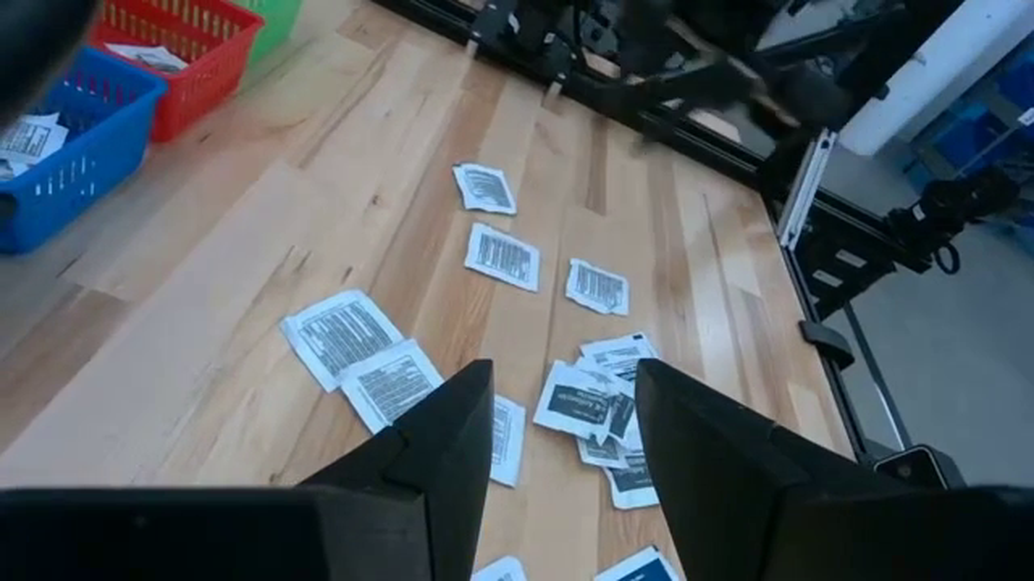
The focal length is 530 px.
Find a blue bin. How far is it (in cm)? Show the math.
Location: (105, 94)
Opposite edges: (38, 246), (120, 60)
Span in pixels = √((120 - 38)² + (246 - 60)²) = 203 px
True span ≈ 10.8 cm
Depth = focal length × true span / span in pixels = 530 × 10.8 / 203 = 28.2 cm
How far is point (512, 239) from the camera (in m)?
0.41
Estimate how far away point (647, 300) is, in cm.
43.5
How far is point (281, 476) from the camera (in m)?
0.24
